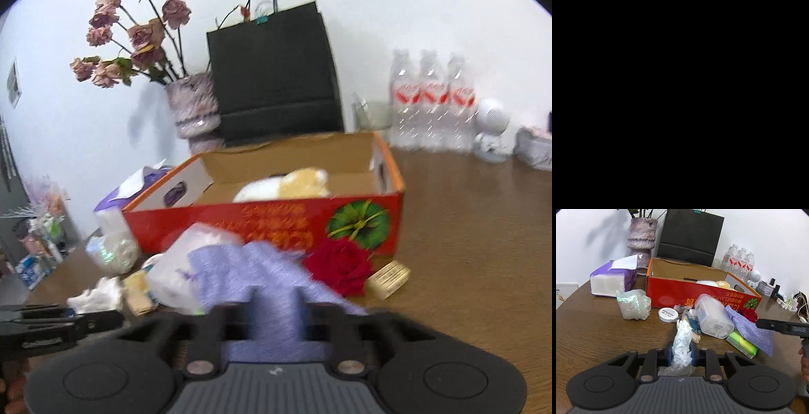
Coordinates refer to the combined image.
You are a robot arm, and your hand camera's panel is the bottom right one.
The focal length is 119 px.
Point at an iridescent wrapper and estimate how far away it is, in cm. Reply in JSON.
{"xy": [634, 306], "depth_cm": 18.4}
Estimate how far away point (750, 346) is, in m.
0.190
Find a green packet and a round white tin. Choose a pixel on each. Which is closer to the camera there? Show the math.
Green packet: at (741, 343), depth ≈ 19.4 cm
Round white tin: at (668, 314), depth ≈ 23.7 cm
Depths: 19.4 < 23.7
Closer: green packet
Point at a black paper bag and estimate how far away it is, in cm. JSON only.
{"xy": [690, 235], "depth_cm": 42.8}
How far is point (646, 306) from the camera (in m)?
0.206
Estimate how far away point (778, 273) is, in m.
0.654
